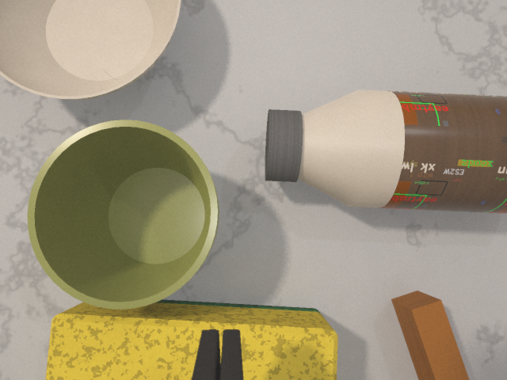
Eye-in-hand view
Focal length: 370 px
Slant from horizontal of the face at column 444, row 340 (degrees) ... 0
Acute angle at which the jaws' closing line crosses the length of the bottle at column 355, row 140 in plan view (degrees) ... 2
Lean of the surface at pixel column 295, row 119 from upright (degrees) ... 57
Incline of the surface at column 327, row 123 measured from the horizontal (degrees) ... 33
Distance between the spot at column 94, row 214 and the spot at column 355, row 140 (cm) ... 12
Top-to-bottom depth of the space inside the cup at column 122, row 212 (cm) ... 5
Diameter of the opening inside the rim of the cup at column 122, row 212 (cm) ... 6
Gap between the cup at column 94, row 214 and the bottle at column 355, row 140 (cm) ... 2
